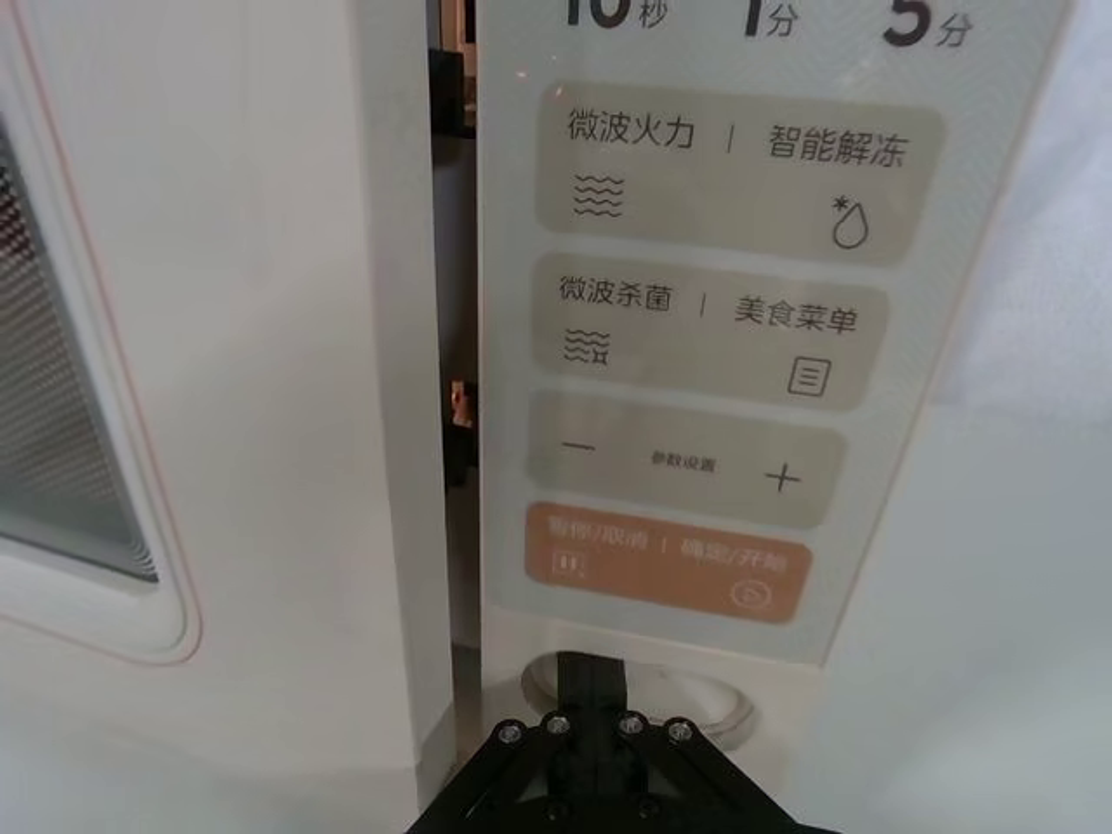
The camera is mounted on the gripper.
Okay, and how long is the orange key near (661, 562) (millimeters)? Roughly 58 mm
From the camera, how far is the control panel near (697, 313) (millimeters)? Roughly 114 mm
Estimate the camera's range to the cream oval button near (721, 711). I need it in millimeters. Roughly 164 mm
